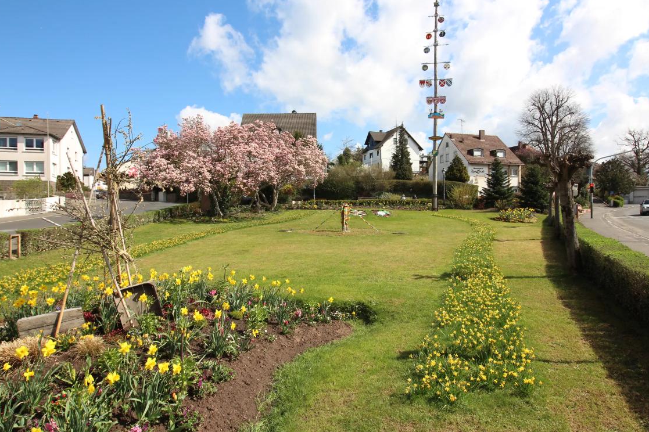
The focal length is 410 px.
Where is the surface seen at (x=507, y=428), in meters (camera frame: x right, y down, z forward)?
(1.71, 1.99, 3.80)

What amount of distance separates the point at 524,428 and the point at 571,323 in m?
3.53

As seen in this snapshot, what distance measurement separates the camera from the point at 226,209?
1229 inches

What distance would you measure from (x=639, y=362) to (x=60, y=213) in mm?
7709

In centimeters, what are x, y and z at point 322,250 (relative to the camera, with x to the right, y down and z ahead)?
(-6, 119, 1408)

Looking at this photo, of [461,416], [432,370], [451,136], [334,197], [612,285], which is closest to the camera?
[461,416]

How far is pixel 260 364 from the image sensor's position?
16.3ft

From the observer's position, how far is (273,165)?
32.9 metres

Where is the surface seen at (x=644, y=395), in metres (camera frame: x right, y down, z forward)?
(3.41, 1.91, 4.30)

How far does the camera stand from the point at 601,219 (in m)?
32.5

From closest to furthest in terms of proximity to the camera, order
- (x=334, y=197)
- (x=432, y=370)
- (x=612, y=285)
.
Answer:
(x=432, y=370), (x=612, y=285), (x=334, y=197)

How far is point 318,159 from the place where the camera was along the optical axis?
37.9m

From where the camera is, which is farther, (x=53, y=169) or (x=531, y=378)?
(x=53, y=169)

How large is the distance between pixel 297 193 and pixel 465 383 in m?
39.5

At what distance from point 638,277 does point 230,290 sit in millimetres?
6425

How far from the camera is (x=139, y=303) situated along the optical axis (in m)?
5.09

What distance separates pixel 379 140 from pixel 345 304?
234 feet

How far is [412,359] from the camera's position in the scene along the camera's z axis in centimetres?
522

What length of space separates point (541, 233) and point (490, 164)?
3758 centimetres

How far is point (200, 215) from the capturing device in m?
29.2

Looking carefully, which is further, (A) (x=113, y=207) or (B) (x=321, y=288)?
(B) (x=321, y=288)

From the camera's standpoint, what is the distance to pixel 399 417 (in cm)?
404

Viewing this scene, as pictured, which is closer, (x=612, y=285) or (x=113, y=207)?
(x=113, y=207)
